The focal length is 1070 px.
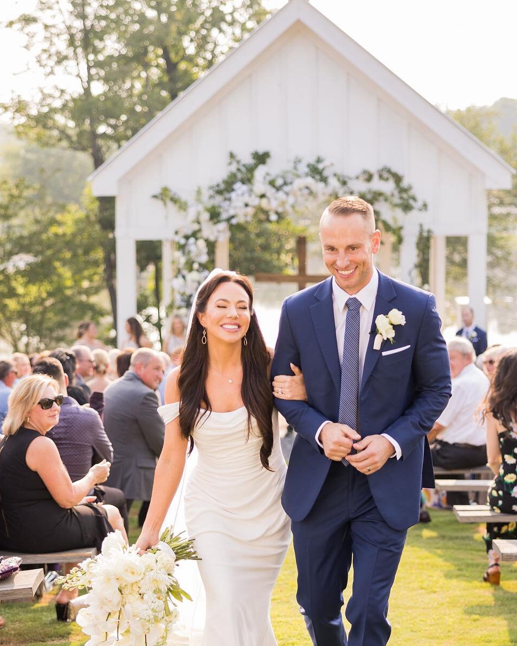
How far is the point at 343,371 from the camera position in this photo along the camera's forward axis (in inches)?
189

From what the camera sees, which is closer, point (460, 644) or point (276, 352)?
point (276, 352)

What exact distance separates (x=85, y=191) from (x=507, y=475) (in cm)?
2103

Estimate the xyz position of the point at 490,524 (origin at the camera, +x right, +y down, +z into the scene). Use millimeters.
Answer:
(1808, 1566, 8369)

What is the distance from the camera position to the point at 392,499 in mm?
4661

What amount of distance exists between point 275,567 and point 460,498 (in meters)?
6.35

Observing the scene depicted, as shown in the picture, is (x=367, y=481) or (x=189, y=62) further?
(x=189, y=62)

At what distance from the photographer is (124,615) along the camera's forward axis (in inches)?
178

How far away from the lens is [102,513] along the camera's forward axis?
7296 mm

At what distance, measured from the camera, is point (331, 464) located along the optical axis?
4.74 metres

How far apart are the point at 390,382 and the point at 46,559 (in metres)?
3.02

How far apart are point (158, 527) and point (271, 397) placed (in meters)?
0.80

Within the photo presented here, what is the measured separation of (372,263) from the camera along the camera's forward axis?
4796 mm

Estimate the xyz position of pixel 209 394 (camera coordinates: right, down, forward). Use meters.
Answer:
(-0.23, 0.34, 5.07)

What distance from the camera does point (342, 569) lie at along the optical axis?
16.2ft

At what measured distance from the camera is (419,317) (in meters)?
4.81

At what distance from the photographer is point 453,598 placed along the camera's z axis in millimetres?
7839

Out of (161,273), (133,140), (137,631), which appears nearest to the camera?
(137,631)

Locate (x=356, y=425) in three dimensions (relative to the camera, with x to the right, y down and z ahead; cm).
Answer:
(44, 46, 478)

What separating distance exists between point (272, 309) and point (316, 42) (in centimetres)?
472

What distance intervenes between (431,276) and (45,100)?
14.6 m

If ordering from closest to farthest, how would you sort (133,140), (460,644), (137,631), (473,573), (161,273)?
(137,631) < (460,644) < (473,573) < (133,140) < (161,273)

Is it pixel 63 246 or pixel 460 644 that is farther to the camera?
pixel 63 246
